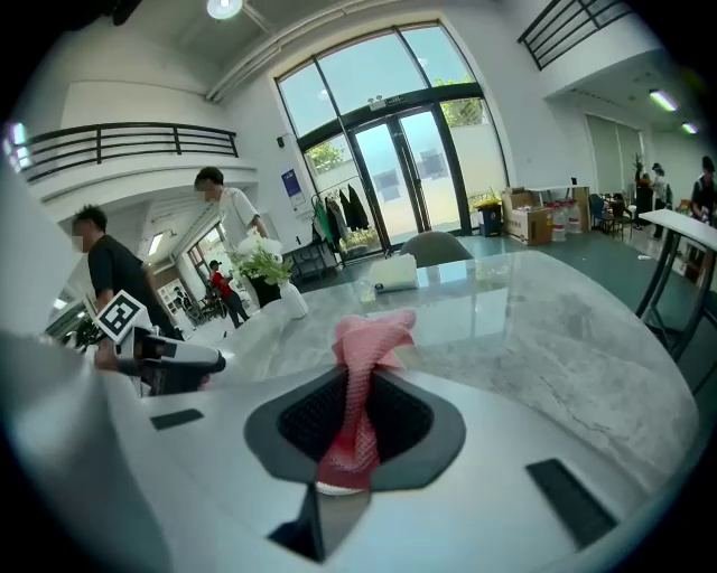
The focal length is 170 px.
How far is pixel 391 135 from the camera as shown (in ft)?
7.729

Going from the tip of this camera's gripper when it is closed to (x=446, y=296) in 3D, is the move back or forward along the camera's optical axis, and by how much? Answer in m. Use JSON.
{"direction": "forward", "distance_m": 0.277}

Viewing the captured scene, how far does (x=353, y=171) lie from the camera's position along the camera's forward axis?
2.757 meters

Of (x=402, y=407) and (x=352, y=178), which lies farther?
(x=352, y=178)

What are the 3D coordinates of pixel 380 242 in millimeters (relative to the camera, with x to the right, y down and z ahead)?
(437, -819, 3296)

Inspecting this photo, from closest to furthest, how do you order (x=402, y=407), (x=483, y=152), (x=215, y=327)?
(x=402, y=407) < (x=483, y=152) < (x=215, y=327)

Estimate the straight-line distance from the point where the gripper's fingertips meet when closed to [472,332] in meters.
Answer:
0.264

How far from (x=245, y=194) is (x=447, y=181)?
404.4 cm

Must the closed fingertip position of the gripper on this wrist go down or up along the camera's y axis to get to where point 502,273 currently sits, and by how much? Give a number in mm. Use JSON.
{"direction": "up", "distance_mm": 78}

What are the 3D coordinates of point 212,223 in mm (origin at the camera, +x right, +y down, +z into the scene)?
(-3857, -1582, 3471)

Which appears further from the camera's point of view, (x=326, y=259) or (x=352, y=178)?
(x=326, y=259)

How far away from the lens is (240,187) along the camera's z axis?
2.734 metres

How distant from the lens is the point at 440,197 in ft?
8.842

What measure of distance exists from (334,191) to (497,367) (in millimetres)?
3275

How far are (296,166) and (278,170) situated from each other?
40.0cm

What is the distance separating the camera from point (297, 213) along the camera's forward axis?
3.029 meters

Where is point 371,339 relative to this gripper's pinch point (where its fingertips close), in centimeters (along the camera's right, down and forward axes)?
(1.5, -1.6, 0.0)

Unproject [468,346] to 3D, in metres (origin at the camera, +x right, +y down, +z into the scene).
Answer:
(0.184, 0.106, 0.242)

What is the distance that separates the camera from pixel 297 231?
3180 mm

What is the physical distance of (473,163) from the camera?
2.221 m

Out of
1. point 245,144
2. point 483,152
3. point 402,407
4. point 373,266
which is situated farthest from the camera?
point 245,144

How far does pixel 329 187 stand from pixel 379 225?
119.1 cm

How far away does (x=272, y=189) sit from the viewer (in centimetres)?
288.1

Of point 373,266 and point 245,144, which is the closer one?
point 373,266

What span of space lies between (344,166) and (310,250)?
5.672 feet

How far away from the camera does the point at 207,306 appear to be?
408.2cm

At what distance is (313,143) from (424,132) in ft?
6.622
